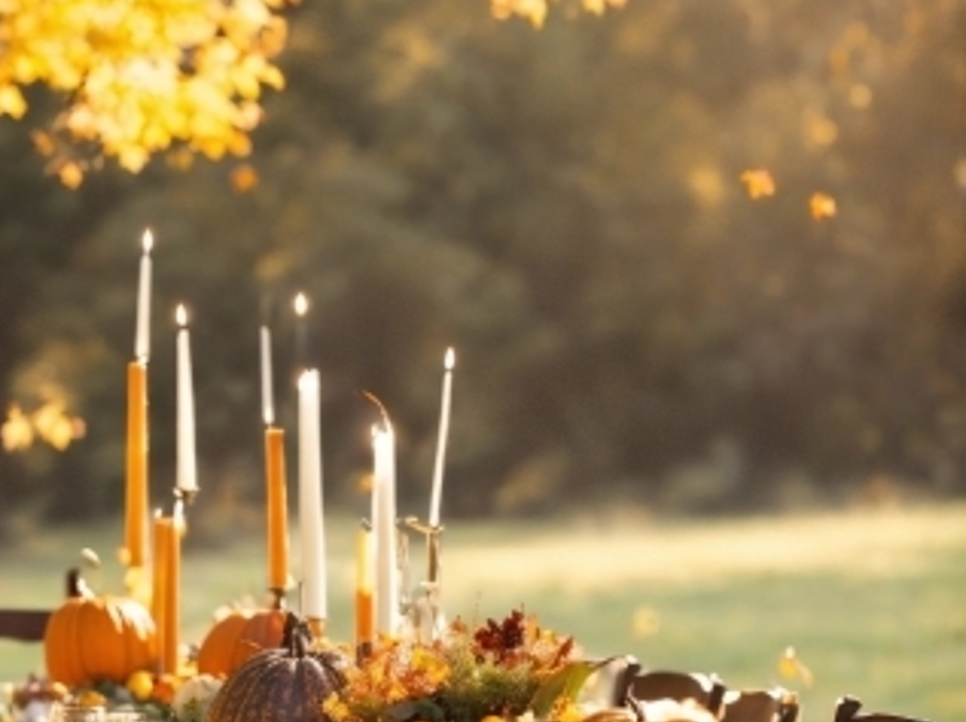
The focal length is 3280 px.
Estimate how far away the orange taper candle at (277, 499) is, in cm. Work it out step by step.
Endpoints: (273, 423), (278, 595)
True size ≈ 36.0 cm
Apparent size = √((278 − 273)² + (595 − 423)²) = 172 px
Depth = focal length × true size / apparent size = 3280 × 36.0 / 172 = 686.5 cm
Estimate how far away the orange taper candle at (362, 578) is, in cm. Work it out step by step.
Endpoints: (364, 523), (364, 647)
True size ≈ 26.0 cm
Apparent size = 647 − 523 = 124 px
Depth = focal length × true size / apparent size = 3280 × 26.0 / 124 = 687.7 cm
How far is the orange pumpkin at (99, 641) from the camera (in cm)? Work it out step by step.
Endpoints: (43, 641), (156, 641)
True size ≈ 26.4 cm
Apparent size = 156 − 43 = 113 px
Depth = focal length × true size / apparent size = 3280 × 26.4 / 113 = 766.3 cm
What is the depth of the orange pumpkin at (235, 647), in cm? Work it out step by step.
Endpoints: (196, 665), (286, 613)
True size ≈ 22.9 cm
Apparent size = √((286 − 196)² + (665 − 613)²) = 104 px
Depth = focal length × true size / apparent size = 3280 × 22.9 / 104 = 722.2 cm
